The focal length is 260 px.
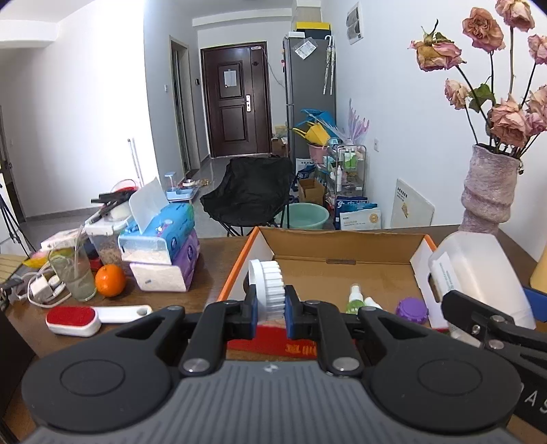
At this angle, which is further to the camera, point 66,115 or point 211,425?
point 66,115

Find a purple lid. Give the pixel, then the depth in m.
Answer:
(412, 310), 0.334 m

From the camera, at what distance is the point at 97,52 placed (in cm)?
178.8

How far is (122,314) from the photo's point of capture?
1.155ft

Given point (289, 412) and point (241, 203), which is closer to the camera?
point (289, 412)

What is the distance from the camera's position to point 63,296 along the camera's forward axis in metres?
0.405

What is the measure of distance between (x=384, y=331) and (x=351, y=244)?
407 millimetres

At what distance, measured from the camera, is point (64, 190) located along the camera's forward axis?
8.374ft

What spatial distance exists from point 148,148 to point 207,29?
2.875 meters

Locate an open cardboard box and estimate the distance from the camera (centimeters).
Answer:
[342, 239], 46.4 centimeters

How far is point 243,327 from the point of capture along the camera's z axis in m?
0.093

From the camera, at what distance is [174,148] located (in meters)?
3.061

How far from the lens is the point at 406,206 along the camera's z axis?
1.317 m

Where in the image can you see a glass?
(73,277)

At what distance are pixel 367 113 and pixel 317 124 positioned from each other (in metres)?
0.780

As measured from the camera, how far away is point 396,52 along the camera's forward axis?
3.667 ft

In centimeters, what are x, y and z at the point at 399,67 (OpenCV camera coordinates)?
(74.5, -93.5, 114.2)

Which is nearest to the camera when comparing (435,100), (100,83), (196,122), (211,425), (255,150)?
(211,425)

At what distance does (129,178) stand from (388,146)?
8.527ft

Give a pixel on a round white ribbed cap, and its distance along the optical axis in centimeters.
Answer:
(269, 283), 13.3 centimeters

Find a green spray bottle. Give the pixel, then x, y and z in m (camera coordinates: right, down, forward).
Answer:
(355, 297), at (0.127, 0.106, 0.365)

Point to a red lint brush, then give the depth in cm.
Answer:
(73, 319), 32.1 cm

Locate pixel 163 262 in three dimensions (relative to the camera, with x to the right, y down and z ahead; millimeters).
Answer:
(-181, 57, 396)
